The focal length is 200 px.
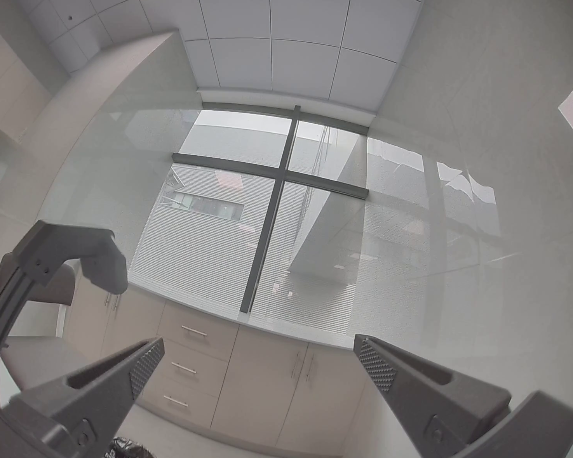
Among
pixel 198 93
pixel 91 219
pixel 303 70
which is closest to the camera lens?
pixel 91 219

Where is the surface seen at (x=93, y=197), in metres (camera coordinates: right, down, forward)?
(-1.354, -0.245, 1.022)

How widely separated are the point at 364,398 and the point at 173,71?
2.966 m

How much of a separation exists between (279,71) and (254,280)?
198.4 centimetres

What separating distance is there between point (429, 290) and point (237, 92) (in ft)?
8.046

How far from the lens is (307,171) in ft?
6.342

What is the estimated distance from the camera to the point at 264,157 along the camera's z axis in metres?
1.947

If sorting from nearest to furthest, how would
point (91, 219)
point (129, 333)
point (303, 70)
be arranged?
point (129, 333), point (91, 219), point (303, 70)

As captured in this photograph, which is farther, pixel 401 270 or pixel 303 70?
pixel 303 70

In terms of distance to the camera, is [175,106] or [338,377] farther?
[175,106]

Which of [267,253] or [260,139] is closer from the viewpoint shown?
[267,253]

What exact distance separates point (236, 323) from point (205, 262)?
2.588 ft

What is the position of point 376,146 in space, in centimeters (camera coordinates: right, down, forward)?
(86.9, -77.7, 181.2)

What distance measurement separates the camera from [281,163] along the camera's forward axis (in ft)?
6.209

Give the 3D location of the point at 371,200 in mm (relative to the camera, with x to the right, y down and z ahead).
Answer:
(740, -247, 1709)

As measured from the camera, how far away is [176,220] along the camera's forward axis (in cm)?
169.6

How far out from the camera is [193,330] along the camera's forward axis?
36.38 inches

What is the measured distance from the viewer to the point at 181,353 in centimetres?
87.9

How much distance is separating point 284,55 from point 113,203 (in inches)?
78.14

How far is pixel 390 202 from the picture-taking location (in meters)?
1.354

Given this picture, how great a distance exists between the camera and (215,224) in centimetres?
170.1

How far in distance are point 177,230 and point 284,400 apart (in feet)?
5.150

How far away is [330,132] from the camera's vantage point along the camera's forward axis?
213.3 centimetres
